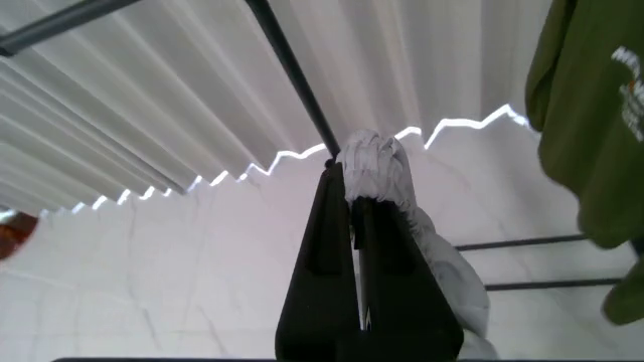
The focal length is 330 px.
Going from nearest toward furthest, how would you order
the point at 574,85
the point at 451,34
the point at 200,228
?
1. the point at 574,85
2. the point at 451,34
3. the point at 200,228

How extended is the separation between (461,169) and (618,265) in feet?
1.857

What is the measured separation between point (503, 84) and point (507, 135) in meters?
0.215

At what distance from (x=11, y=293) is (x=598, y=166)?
2.761 m

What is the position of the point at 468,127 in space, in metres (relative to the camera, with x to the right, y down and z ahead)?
(0.636, -0.242, 1.410)

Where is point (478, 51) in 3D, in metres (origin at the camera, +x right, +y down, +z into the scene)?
(0.528, -0.443, 1.092)

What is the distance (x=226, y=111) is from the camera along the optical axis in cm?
135.6

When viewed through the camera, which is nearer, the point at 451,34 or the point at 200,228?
the point at 451,34

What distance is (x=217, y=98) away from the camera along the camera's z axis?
51.12 inches

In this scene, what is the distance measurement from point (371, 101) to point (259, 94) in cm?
45.3

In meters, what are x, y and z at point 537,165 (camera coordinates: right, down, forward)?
(0.816, -0.066, 1.224)

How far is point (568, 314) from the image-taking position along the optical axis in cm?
97.3

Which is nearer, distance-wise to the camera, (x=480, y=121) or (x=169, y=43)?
(x=169, y=43)

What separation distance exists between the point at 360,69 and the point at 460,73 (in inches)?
14.17

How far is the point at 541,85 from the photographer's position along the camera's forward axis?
685 millimetres

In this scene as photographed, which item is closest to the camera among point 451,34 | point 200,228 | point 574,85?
point 574,85

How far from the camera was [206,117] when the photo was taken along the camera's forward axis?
1.379m

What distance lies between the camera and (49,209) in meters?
2.148

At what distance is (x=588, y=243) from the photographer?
40.71 inches

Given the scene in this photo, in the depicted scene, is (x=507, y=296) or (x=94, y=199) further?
(x=94, y=199)

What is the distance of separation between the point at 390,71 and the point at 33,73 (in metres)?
1.317

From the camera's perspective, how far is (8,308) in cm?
183.2

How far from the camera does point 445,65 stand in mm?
1147
